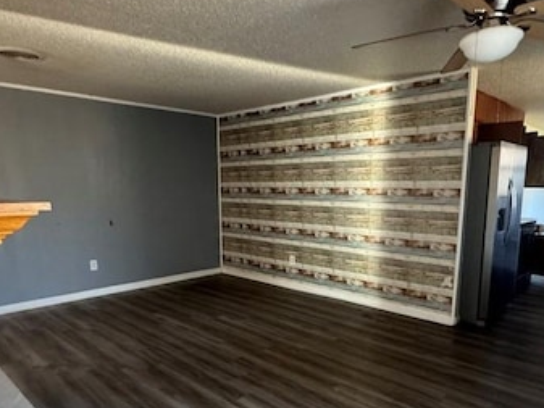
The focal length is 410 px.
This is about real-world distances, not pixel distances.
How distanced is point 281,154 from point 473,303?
3.01 metres

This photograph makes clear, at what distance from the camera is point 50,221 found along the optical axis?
482 cm

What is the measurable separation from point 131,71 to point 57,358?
2619 mm

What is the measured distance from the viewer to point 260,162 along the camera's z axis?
5804 mm

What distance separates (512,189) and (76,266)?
16.3 ft

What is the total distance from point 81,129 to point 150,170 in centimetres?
95

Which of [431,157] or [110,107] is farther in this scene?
[110,107]

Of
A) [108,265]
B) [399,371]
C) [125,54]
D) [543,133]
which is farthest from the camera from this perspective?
[543,133]

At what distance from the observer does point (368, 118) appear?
462cm

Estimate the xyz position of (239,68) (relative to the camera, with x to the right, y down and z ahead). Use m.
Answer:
(-0.28, -1.18, 3.90)

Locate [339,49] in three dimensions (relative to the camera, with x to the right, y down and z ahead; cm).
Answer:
(54, -117, 336)

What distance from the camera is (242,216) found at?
609cm

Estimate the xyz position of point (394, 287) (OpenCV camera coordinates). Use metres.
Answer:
(1.37, 0.96, 4.35)

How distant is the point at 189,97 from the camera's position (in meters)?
5.12

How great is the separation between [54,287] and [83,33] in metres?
3.06

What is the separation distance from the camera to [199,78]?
4.24 metres

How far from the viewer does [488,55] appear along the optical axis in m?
2.08

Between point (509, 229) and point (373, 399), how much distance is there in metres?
2.56

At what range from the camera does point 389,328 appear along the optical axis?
3840 mm

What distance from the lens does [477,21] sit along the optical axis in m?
2.14

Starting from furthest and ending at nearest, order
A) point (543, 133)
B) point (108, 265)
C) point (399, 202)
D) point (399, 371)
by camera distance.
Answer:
1. point (543, 133)
2. point (108, 265)
3. point (399, 202)
4. point (399, 371)

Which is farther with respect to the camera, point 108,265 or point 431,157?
point 108,265
